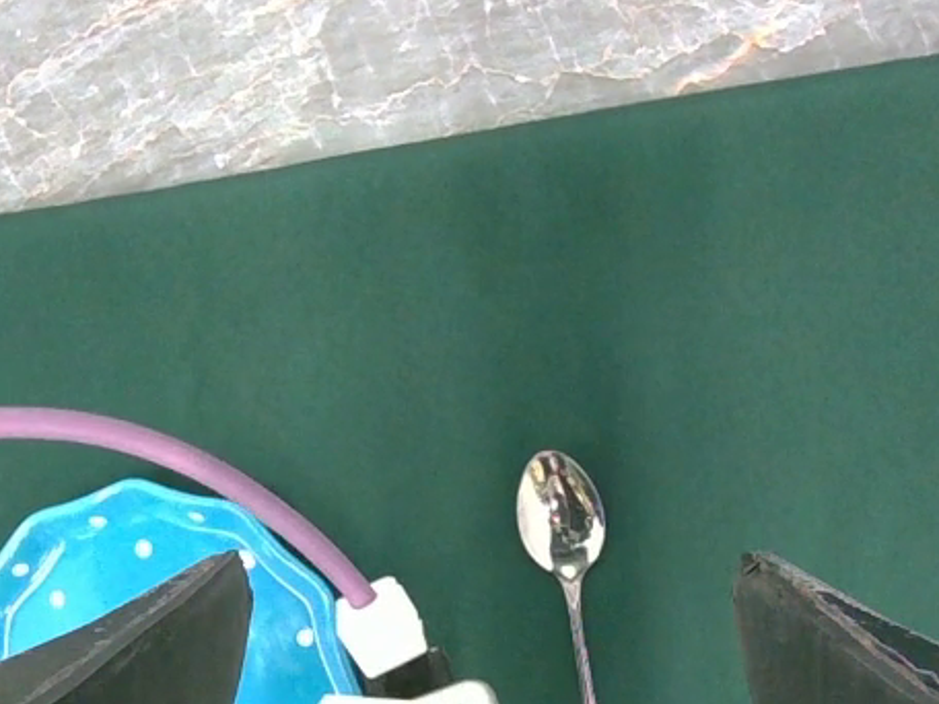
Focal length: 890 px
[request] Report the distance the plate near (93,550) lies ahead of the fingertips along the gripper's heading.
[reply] 14 centimeters in the pointing direction.
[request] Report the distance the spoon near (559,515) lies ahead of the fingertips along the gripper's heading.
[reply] 13 centimeters in the pointing direction.
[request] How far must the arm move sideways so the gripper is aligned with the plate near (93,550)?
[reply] 18 centimeters to the left, approximately.
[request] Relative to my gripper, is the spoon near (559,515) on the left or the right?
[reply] From what I can see, right.
